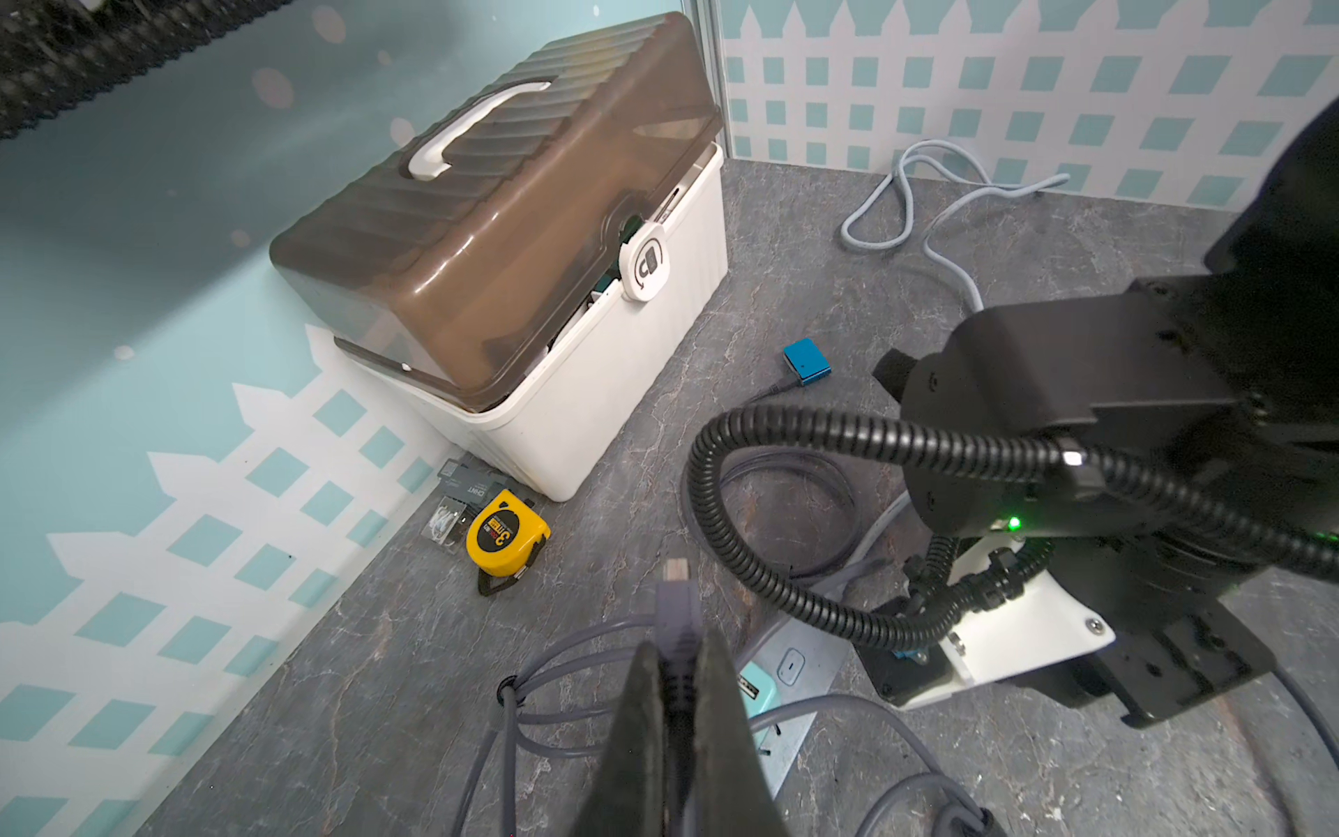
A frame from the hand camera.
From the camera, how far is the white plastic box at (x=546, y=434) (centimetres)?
33.9 cm
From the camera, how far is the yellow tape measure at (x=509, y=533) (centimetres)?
37.0 cm
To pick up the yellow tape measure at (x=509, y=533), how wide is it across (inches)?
2.3 in
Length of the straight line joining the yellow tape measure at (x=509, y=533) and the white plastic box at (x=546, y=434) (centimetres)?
9.0 cm
